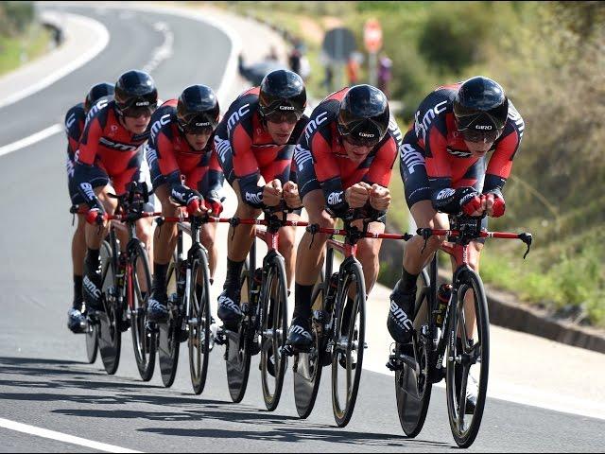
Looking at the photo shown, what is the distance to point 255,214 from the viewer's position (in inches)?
703

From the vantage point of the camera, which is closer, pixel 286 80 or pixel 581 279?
pixel 286 80

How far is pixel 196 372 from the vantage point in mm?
18609

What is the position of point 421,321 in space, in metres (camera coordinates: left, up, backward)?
(-0.69, -0.55, -15.73)

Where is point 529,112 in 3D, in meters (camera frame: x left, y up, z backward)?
(-3.52, 1.78, -41.81)

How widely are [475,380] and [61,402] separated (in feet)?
12.4

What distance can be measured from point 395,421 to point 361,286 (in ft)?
6.48

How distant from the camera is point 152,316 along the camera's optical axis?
19250 millimetres

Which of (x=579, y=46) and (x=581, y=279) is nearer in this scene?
(x=581, y=279)

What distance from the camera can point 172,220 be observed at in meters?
18.8

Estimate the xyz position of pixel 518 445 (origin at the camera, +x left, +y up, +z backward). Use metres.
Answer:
(-1.19, -1.21, -14.87)

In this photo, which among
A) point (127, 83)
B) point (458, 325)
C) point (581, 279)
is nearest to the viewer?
point (458, 325)

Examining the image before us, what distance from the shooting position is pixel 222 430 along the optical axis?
49.5 feet

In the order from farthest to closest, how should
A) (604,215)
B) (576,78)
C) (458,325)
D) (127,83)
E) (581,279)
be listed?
(576,78) → (604,215) → (581,279) → (127,83) → (458,325)

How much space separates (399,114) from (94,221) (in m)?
52.5

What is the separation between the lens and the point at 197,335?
60.5 feet

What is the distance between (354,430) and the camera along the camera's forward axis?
15633 millimetres

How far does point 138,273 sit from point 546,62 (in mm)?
28462

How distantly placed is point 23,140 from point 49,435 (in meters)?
44.9

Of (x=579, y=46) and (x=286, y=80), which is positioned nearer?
(x=286, y=80)

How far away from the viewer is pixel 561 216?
119ft

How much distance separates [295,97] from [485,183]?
2.33m

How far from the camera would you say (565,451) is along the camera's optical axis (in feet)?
47.5
